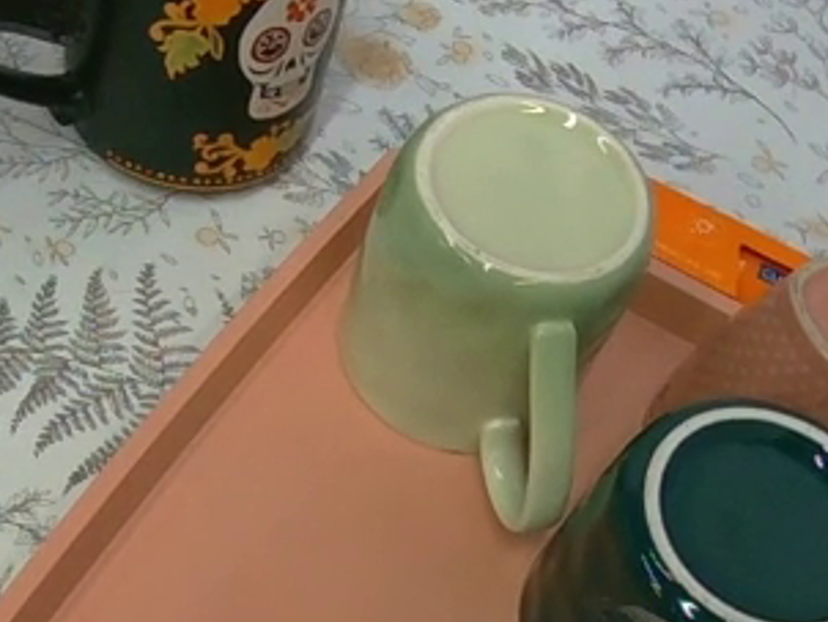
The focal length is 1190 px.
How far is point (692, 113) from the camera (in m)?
0.523
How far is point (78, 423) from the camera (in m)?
0.422
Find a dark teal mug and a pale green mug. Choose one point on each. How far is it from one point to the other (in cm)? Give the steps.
Dark teal mug: at (733, 532), depth: about 31.1 cm
Pale green mug: at (514, 215), depth: about 34.7 cm
Gap in the image plane: about 10.4 cm
Depth gap = 34.7 - 31.1 = 3.6 cm
Total distance = sqrt(gap in the image plane^2 + depth gap^2) = sqrt(10.4^2 + 3.6^2) = 11.0 cm
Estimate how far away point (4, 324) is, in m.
0.438
